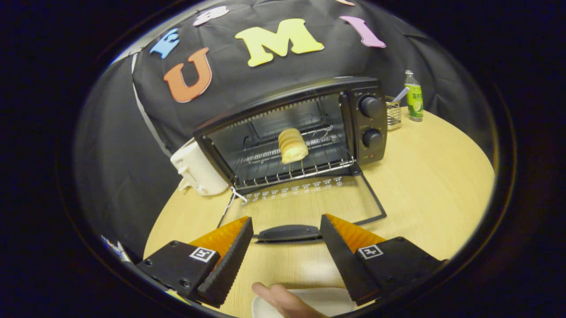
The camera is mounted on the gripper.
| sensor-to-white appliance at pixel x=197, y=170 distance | 27.1cm |
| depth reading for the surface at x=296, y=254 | 15.7cm |
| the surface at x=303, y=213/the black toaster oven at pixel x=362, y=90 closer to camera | the black toaster oven at pixel x=362, y=90 |
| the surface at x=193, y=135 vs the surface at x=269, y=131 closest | the surface at x=193, y=135 |
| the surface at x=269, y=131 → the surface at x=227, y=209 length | 26.7cm |
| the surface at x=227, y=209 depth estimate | 27.4cm |
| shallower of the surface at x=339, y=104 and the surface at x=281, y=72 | the surface at x=339, y=104 |
